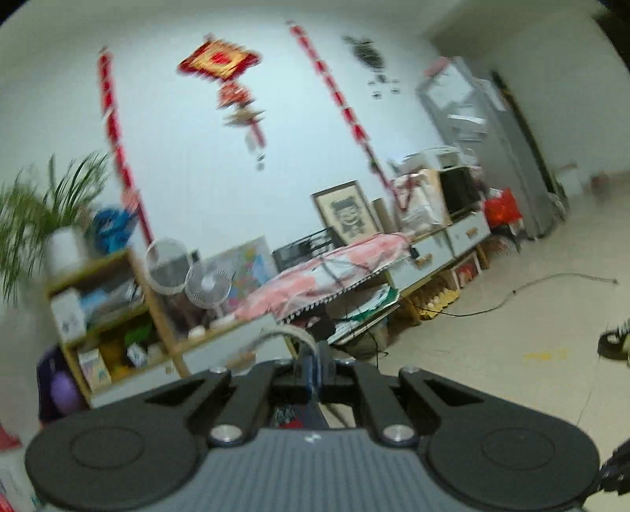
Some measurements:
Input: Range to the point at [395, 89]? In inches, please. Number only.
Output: 75.3
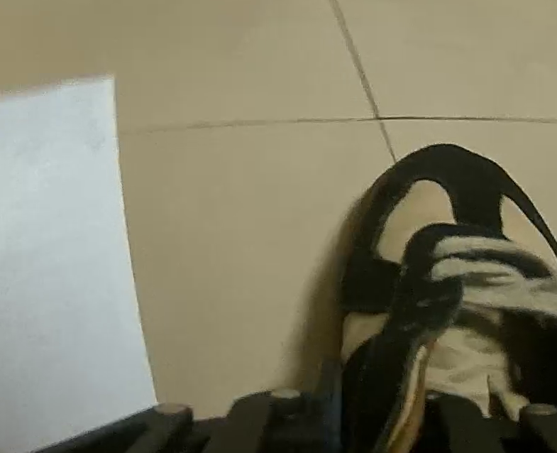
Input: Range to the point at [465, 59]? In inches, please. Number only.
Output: 12.9
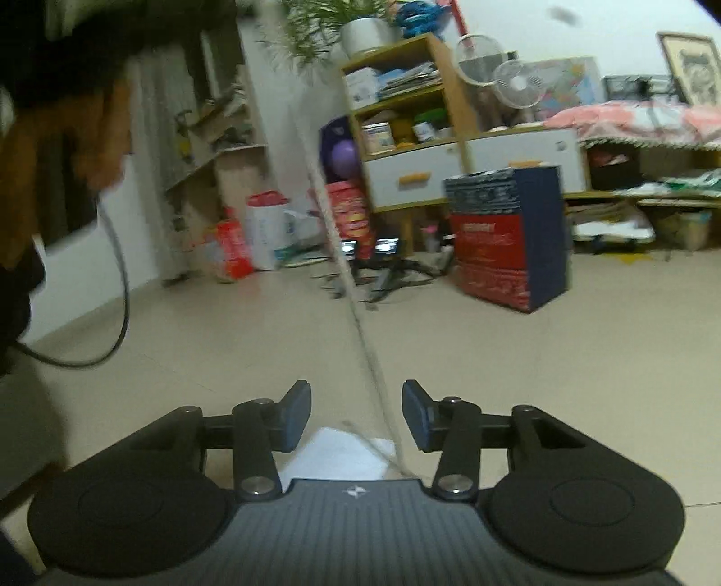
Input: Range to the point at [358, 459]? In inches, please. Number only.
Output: 16.9
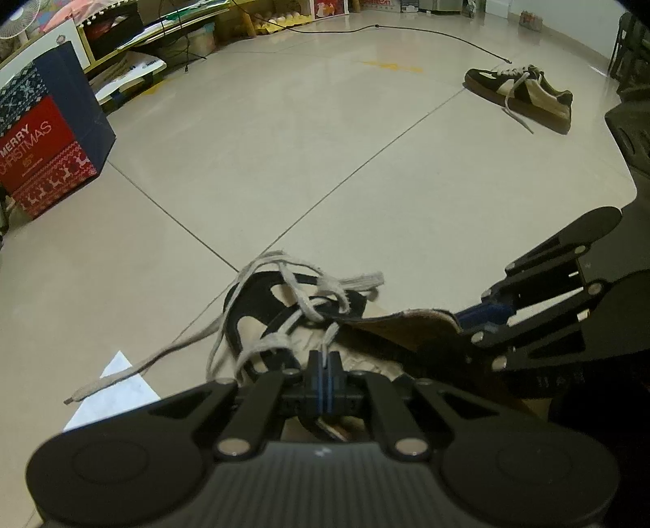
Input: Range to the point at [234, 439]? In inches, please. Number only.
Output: 2.5
